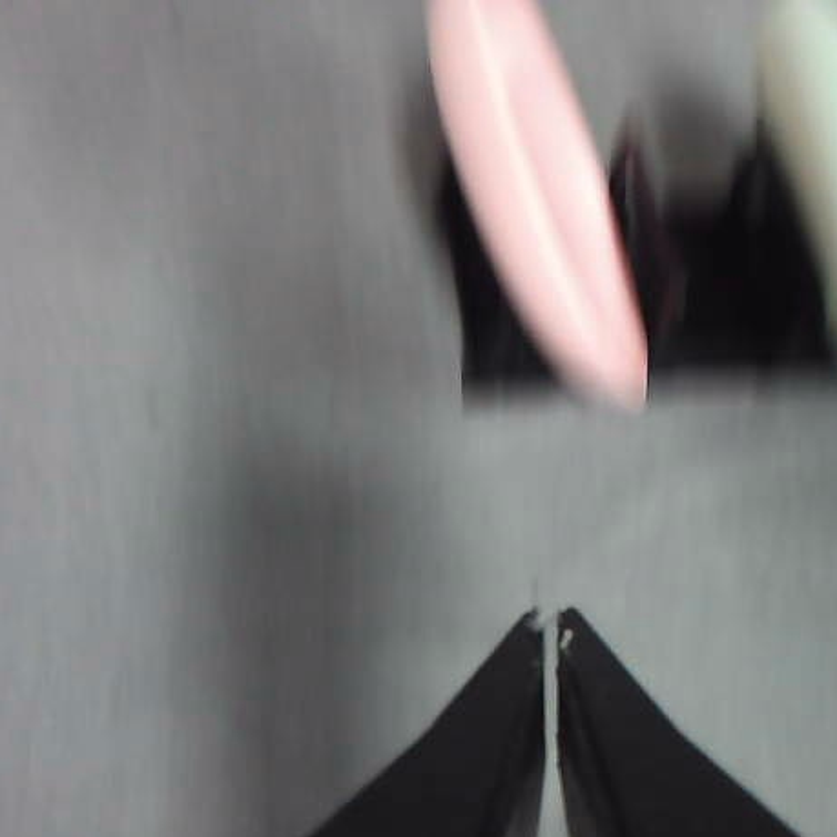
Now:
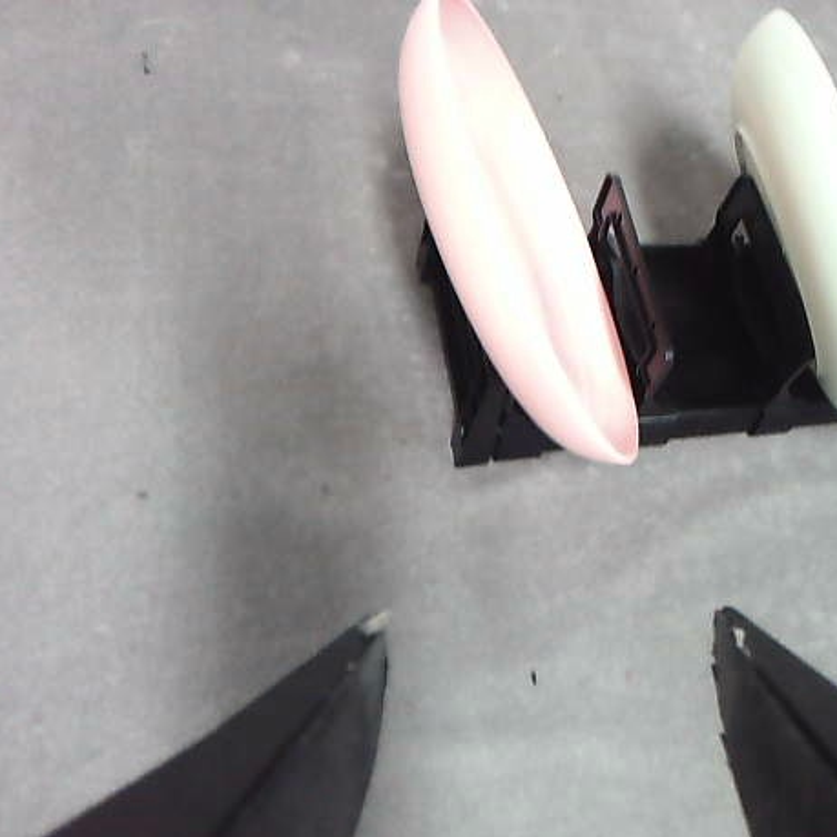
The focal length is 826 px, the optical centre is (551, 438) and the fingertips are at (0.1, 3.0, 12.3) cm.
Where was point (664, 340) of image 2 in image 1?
[678, 281]
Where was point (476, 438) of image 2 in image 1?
[486, 368]
